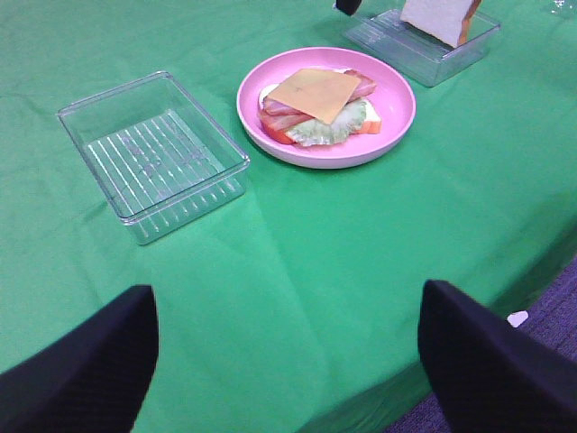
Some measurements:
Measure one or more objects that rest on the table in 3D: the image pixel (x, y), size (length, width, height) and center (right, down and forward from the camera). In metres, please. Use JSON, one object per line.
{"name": "clear plastic tray", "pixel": [160, 161], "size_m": [0.193, 0.133, 0.050], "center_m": [-0.143, -0.071, 0.476]}

